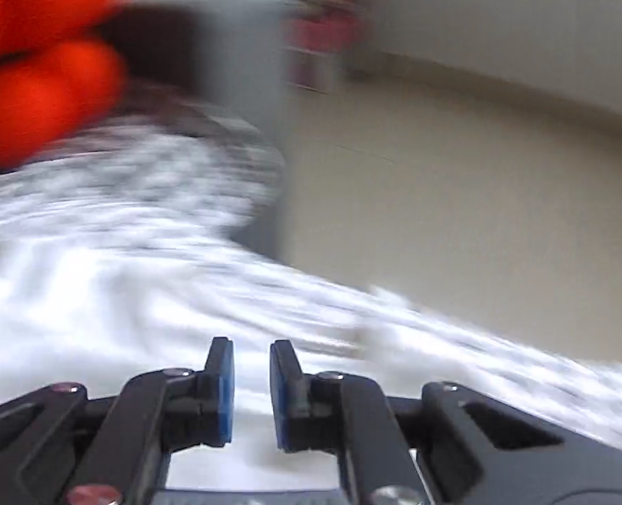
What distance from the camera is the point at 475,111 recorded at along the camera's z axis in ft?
5.755

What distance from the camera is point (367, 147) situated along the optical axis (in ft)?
4.868

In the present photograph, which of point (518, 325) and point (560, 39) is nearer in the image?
point (518, 325)

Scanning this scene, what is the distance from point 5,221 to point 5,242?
64 mm

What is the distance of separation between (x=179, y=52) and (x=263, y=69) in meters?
0.119

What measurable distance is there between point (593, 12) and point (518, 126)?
20.95 inches

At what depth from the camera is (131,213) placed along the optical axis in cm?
41.4

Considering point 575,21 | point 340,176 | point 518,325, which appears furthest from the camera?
point 575,21

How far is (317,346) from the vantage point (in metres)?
0.294

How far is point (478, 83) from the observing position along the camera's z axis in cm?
186.7

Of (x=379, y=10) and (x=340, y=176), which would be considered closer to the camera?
(x=340, y=176)

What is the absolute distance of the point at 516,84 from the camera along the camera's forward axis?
1792mm

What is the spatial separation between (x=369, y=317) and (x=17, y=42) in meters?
0.442

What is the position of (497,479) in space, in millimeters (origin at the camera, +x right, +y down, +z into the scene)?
(25, 30, 61)

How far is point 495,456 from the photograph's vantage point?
6.6 centimetres

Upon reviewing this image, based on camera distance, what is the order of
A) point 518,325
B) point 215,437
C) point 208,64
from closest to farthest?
point 215,437 < point 208,64 < point 518,325

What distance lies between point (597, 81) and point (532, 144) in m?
0.445

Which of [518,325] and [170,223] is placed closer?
[170,223]

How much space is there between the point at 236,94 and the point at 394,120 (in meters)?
1.135

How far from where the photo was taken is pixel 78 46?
20.73 inches

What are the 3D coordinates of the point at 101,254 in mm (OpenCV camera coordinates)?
(-148, 2, 347)

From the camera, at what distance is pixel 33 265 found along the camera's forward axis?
1.011 ft

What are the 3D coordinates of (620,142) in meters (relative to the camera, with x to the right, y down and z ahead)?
(1.153, -0.379, 1.627)
